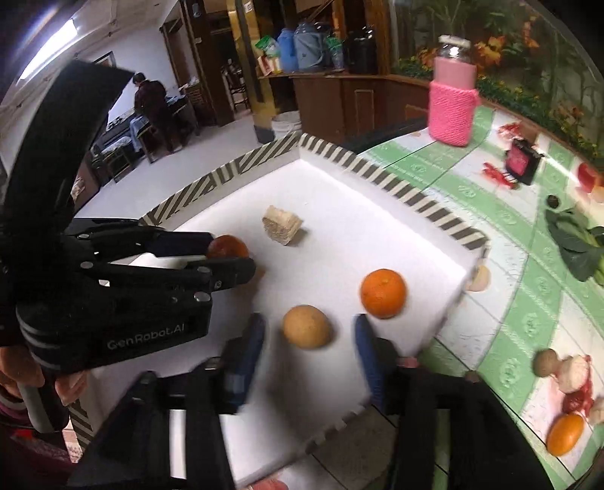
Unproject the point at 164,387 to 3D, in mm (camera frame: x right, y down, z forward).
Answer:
(-53, 47, 64)

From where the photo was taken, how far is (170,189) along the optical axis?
1895mm

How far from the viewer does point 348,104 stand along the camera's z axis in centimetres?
110.6

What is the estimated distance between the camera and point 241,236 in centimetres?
19.6

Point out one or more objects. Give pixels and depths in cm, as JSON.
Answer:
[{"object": "tan round fruit", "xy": [307, 326], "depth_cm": 12.4}, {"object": "beige block", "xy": [282, 224], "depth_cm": 16.9}, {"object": "dark orange fruit", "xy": [227, 247], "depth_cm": 15.5}]

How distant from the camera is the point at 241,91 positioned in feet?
10.766

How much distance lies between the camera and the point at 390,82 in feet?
3.039

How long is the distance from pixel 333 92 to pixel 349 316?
4.499 ft

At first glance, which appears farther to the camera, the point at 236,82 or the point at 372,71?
the point at 236,82

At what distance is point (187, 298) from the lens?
0.266ft

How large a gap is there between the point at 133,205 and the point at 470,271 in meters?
2.680

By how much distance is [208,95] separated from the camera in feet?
8.338

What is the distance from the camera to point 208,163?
2.085m

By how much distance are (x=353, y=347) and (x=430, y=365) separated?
5.2 cm

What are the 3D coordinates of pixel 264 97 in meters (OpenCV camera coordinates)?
(-0.381, -1.422, 1.643)

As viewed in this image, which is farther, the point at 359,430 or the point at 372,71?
the point at 372,71

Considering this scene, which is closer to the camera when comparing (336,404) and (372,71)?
(336,404)

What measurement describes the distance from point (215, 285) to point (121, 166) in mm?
4101
